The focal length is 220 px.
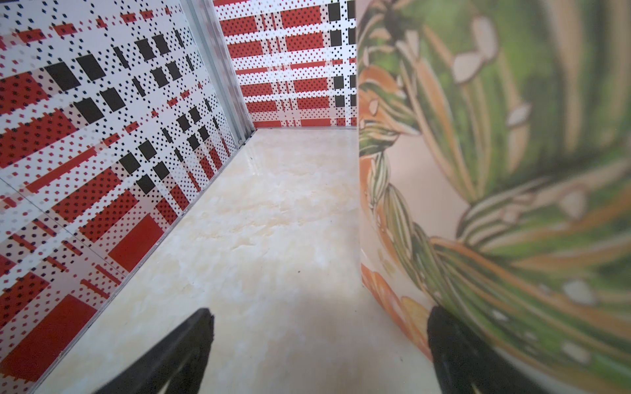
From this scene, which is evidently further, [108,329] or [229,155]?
[229,155]

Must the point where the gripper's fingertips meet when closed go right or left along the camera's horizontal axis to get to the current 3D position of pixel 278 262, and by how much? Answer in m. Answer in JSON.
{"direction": "left", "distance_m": 0.044}

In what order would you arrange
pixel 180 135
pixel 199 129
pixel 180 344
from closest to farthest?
pixel 180 344, pixel 180 135, pixel 199 129

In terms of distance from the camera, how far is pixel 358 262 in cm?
22.2

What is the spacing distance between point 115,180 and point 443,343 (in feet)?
1.227

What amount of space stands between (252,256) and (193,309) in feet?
0.223

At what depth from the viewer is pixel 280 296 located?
0.680ft

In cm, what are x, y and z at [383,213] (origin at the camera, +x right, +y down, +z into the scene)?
(3.3, 0.9, 11.6)

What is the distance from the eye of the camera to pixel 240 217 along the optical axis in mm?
289

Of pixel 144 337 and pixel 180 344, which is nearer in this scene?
pixel 180 344

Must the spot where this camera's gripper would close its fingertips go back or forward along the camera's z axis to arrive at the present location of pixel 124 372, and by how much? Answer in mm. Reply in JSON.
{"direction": "back", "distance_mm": 30}

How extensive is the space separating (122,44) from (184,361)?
0.370m

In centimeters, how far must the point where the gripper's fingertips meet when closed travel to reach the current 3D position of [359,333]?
10.4

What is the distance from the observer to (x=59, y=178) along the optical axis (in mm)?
233

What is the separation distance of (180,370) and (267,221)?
199 mm

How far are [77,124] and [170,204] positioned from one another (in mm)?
148

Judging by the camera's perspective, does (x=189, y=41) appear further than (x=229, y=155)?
No

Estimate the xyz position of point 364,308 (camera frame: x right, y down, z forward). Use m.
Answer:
(0.038, 0.092, 0.190)

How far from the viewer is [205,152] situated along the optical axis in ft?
1.397

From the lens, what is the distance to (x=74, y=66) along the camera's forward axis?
0.240 metres

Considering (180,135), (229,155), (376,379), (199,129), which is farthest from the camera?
(229,155)

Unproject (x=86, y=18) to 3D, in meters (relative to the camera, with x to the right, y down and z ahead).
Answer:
(-0.260, -0.182, 0.247)

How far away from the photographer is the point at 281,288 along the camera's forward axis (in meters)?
0.213

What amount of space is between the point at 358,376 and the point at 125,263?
32.7cm

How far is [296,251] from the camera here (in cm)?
24.1

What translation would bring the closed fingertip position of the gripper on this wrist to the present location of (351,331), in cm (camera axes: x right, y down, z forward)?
(2.5, 5.3, 8.5)

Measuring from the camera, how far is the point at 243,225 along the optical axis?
0.917 ft
